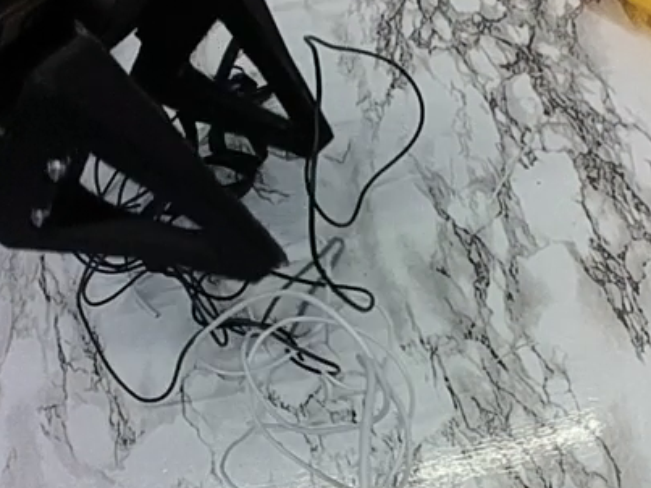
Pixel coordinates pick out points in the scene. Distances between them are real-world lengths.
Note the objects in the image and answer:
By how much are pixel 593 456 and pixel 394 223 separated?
0.156 m

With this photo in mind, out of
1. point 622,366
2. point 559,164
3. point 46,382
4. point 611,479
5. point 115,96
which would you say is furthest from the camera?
point 559,164

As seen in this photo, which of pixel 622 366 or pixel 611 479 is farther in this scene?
pixel 622 366

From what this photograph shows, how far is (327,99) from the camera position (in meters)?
0.325

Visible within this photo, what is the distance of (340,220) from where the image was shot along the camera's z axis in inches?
11.56

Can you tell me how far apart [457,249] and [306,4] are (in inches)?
8.01

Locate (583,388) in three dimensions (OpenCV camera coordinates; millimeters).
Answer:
(126, 71, 246)

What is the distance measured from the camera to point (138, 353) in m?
0.275

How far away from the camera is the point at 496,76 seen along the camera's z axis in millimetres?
322

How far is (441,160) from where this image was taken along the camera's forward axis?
0.992ft

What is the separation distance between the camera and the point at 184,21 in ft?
0.578

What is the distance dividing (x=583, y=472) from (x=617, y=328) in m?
0.075

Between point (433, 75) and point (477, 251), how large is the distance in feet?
0.386

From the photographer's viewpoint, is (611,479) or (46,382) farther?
(46,382)

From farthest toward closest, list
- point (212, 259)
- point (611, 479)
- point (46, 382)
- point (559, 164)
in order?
point (559, 164)
point (46, 382)
point (611, 479)
point (212, 259)

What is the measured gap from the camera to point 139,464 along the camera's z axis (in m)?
0.252

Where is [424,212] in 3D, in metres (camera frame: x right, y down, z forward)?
(0.052, -0.017, 0.291)

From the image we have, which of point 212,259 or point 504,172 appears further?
point 504,172

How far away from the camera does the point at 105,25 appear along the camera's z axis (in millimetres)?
131

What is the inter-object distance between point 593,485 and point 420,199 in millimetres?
172

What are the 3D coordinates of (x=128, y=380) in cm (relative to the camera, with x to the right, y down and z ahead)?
(-10.2, 7.0, 27.0)

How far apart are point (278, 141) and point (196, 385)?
0.135 metres

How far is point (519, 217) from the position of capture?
0.285m
